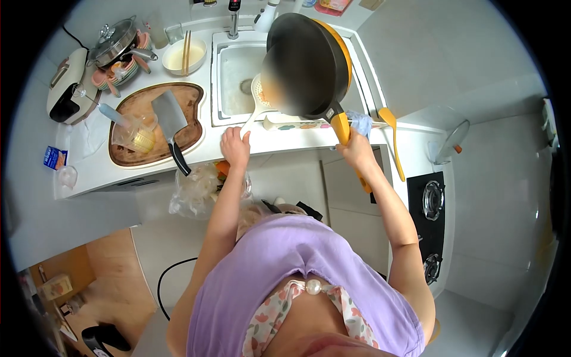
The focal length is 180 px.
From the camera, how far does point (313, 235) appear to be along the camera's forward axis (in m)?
0.323

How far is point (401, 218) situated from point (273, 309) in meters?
0.322

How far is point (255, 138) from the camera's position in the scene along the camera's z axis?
21.25 inches

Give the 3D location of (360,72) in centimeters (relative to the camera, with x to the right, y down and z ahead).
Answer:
(33.6, -53.6, 64.5)

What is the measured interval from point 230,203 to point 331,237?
0.249m

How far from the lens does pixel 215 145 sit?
50.7cm

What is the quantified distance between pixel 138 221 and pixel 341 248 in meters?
1.468

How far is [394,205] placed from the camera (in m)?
0.338

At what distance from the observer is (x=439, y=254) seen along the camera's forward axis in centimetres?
82.2

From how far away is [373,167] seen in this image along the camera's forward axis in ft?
1.145

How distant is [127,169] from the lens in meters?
0.432

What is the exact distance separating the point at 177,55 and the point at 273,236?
62.2 cm

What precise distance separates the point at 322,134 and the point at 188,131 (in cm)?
42.2

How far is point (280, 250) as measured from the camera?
0.955 ft

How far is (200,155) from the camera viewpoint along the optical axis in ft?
1.599

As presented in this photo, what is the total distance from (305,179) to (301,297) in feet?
4.136

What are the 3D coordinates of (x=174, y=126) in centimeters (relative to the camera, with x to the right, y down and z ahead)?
(-36.6, -21.6, 50.0)

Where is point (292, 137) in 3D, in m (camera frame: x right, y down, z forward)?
(0.022, -0.171, 0.569)

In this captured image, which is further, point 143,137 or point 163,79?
point 163,79

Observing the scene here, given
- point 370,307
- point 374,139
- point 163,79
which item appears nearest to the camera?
point 370,307

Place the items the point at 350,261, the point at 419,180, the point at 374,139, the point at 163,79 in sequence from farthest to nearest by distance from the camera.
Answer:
the point at 419,180 > the point at 374,139 > the point at 163,79 > the point at 350,261

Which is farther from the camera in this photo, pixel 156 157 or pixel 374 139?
pixel 374 139
